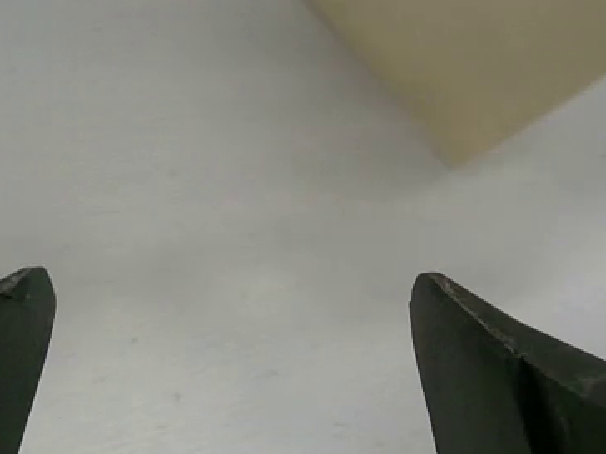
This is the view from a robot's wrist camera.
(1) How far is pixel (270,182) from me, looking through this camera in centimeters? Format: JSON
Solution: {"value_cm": 47.6}
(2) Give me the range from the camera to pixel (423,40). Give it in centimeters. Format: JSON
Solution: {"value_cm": 48.0}
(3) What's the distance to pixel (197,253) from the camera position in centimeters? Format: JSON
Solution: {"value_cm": 43.7}
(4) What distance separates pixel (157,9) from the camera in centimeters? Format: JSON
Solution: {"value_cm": 47.9}
